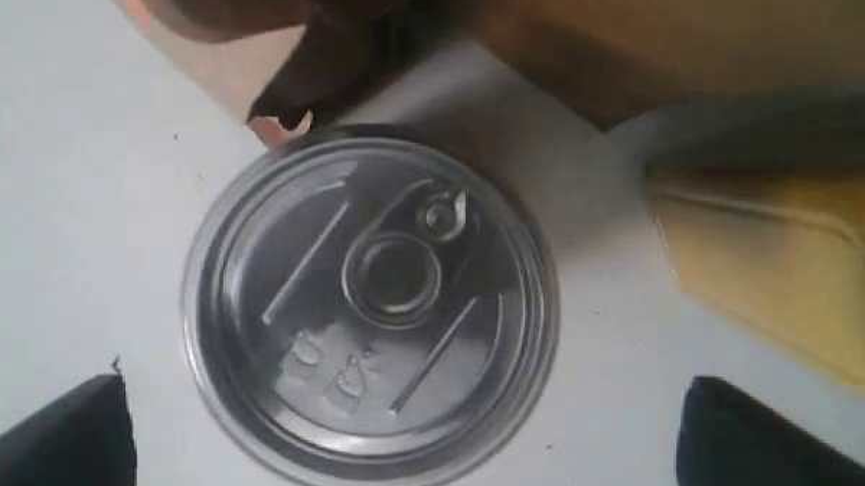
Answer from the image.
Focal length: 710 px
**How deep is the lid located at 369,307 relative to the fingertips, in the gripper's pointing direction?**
about 3.3 cm

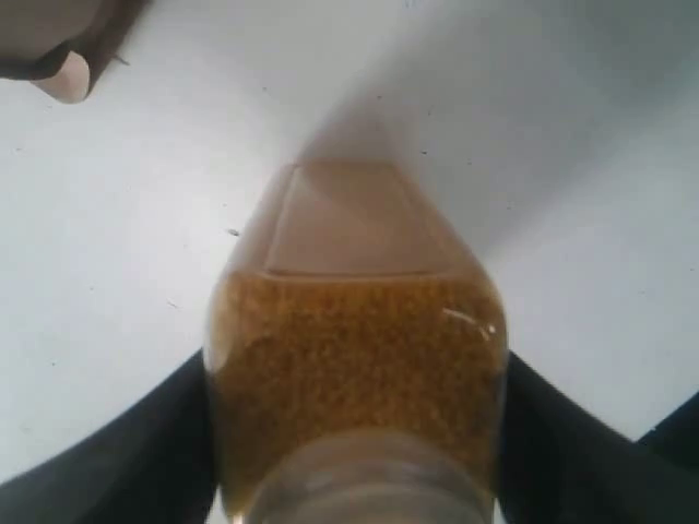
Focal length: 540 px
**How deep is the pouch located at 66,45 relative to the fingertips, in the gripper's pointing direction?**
about 7.4 cm

